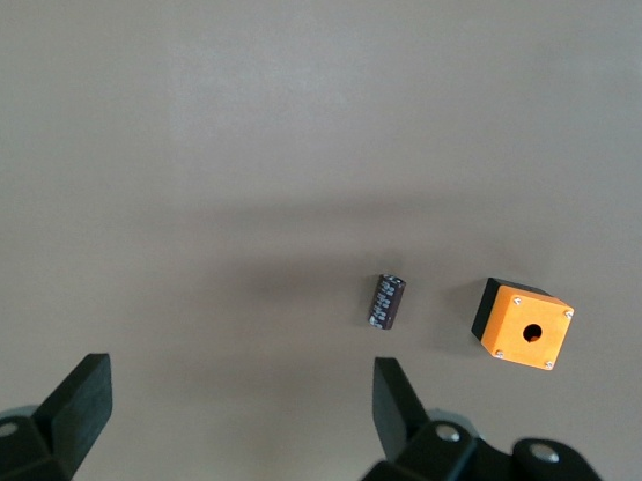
Question: Need the left-right offset of the orange box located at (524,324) wrt the fingertips.
A) right: 290 mm
B) left: 290 mm
Answer: A) right: 290 mm

Question: Would a 200 mm advance of the TCP along its approach vector fall short of the orange box?
A) Yes
B) No
Answer: A) Yes

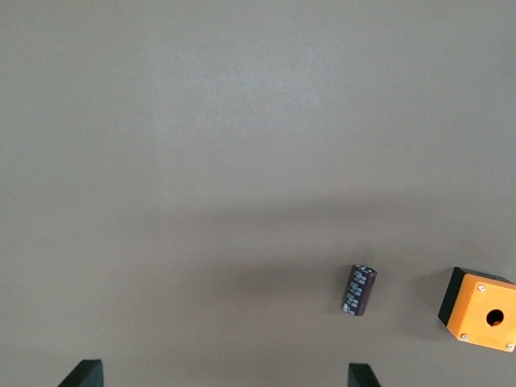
Question: Need the left-right offset of the orange box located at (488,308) wrt the fingertips.
A) right: 289 mm
B) left: 289 mm
Answer: A) right: 289 mm

Question: Would a 200 mm advance of the TCP along its approach vector fall short of the orange box?
A) Yes
B) No
Answer: A) Yes

